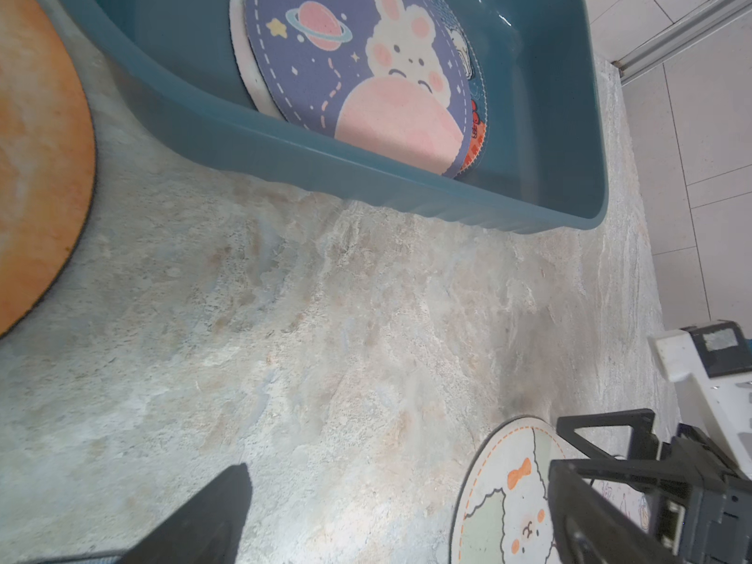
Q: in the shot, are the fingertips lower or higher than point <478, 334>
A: Lower.
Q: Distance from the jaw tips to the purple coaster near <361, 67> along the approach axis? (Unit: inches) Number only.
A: 7.5
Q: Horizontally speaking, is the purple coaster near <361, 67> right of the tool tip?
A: No.
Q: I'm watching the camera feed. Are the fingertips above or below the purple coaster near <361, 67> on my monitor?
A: Below.
